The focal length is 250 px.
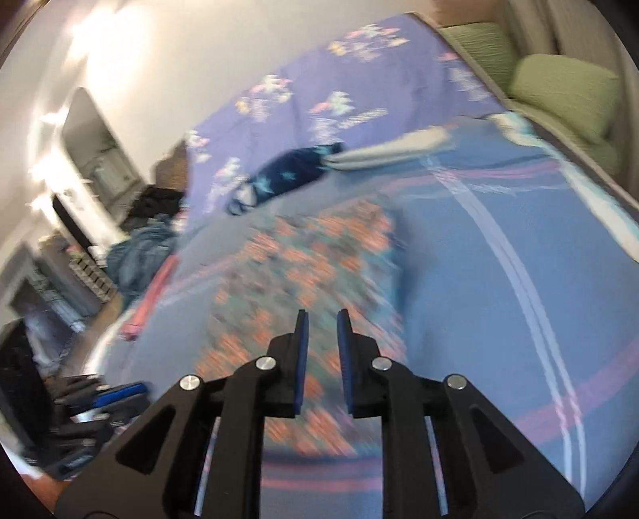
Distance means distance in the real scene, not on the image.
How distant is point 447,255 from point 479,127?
445 mm

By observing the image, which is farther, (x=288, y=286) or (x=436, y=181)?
(x=436, y=181)

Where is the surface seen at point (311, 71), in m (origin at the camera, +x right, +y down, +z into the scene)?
(-0.040, -0.906, 0.935)

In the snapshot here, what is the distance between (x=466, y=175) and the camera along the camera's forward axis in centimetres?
30.7

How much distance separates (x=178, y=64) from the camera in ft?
3.38

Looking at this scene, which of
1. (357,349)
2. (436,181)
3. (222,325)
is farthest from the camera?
(436,181)

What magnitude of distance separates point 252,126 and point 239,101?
26.2 centimetres

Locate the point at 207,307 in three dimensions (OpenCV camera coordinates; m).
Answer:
(-0.165, 0.072, 0.335)

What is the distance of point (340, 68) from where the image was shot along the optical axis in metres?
0.87

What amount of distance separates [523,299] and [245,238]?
1.419 ft

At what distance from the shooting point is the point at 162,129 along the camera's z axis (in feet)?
4.46

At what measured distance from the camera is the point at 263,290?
267 millimetres

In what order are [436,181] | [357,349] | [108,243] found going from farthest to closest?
1. [108,243]
2. [436,181]
3. [357,349]

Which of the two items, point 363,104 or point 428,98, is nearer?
point 428,98

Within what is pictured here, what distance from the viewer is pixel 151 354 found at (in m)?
0.32

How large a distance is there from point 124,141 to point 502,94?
8.430 ft

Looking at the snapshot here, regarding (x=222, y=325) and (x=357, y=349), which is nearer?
(x=357, y=349)

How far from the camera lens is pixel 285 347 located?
0.09 m

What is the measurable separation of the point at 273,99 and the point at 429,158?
3.275ft

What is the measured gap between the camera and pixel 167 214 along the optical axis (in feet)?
3.88

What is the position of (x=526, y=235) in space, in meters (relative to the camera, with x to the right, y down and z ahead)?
(0.226, -0.024, 0.198)

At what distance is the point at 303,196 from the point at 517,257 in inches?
14.69

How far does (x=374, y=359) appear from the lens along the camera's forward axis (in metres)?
0.08
